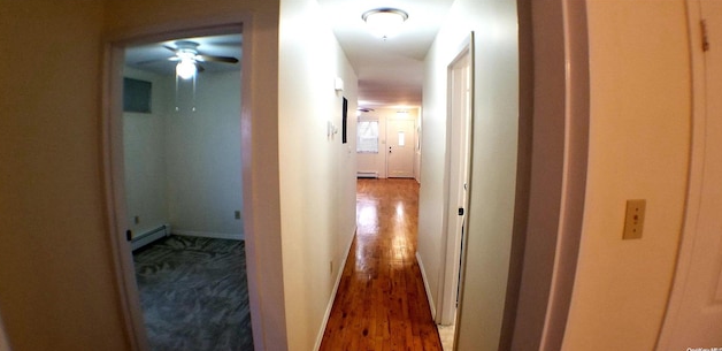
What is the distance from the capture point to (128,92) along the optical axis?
10.0ft

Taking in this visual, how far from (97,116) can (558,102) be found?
1.75 metres

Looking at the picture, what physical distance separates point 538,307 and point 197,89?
4.11 meters

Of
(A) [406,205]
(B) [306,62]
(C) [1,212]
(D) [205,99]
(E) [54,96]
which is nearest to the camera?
(C) [1,212]

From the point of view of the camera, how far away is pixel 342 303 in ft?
7.48

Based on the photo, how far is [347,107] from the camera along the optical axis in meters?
2.98

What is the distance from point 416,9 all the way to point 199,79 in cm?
302

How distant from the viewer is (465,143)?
1805 millimetres

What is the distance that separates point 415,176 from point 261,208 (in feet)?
27.5

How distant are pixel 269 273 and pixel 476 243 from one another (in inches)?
36.1

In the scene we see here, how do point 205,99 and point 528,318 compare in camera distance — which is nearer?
point 528,318

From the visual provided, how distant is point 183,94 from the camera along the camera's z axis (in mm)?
3477

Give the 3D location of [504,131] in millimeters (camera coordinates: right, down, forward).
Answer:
(493, -150, 895)

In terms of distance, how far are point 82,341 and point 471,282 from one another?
171 cm

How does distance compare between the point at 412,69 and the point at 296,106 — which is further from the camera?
the point at 412,69

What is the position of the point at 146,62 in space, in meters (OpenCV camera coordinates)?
(-2.33, -1.22, 2.80)

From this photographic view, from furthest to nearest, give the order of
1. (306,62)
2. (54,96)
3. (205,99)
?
1. (205,99)
2. (306,62)
3. (54,96)

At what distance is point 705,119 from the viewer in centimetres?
66

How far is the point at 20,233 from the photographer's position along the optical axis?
0.86 m

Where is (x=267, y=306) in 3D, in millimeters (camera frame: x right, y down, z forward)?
(-407, 569, 1120)

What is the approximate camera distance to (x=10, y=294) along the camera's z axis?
83 cm

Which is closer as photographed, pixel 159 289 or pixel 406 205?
pixel 159 289

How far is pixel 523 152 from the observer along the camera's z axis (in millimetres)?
717
